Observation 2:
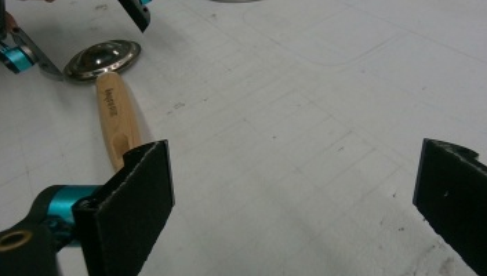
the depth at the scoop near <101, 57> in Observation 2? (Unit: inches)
11.5 inches.
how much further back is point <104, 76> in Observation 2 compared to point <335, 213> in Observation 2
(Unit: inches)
3.5 inches.
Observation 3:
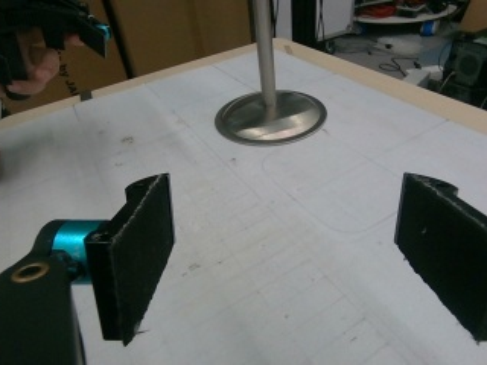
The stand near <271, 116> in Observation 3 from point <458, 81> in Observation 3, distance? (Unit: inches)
56.4 inches.
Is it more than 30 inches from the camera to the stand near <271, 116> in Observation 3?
Nope.
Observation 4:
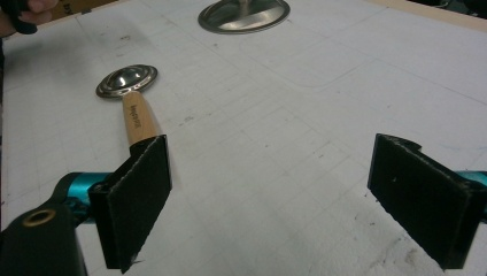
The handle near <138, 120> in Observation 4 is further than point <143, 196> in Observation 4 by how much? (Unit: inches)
5.3 inches.
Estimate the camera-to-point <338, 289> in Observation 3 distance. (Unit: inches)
9.2 inches.
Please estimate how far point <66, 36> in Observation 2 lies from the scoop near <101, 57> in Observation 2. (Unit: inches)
3.6 inches.
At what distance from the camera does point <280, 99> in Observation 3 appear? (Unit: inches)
18.1 inches.
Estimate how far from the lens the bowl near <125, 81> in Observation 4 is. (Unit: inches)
11.4 inches.
